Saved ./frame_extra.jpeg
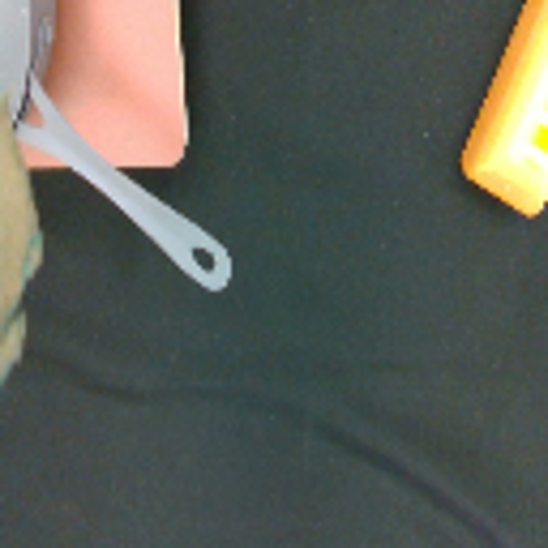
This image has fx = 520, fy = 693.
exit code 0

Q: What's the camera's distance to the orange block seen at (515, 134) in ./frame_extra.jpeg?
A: Approx. 28.8 cm
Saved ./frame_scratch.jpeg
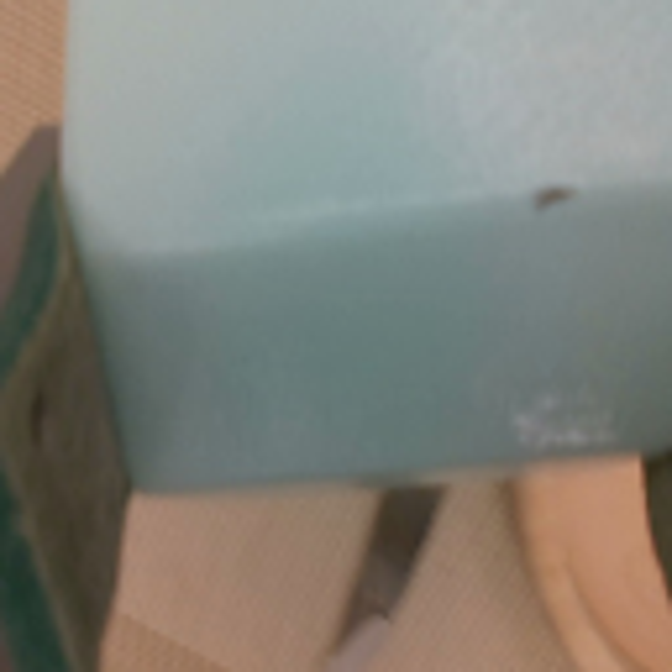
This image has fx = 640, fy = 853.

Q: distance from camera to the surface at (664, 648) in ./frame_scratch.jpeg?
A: Approx. 20.5 cm
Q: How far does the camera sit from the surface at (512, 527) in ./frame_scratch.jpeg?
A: Approx. 20.0 cm
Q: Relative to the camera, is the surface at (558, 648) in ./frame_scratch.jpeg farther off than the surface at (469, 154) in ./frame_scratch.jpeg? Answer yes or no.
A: Yes
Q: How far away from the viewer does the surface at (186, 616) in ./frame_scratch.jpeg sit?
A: Approx. 18.8 cm
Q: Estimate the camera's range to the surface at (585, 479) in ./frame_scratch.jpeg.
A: Approx. 18.8 cm
